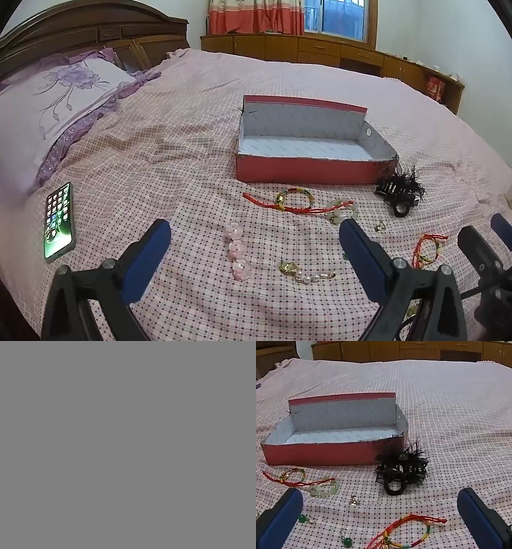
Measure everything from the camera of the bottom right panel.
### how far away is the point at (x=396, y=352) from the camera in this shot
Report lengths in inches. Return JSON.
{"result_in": 81.7}

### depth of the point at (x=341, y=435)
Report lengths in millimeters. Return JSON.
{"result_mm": 416}

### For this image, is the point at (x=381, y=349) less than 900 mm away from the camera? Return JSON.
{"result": false}

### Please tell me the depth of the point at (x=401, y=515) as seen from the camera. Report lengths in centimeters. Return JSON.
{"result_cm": 21.3}

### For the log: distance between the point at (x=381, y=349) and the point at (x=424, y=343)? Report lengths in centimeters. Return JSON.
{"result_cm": 53.5}

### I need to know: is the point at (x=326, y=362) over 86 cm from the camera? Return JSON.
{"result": true}

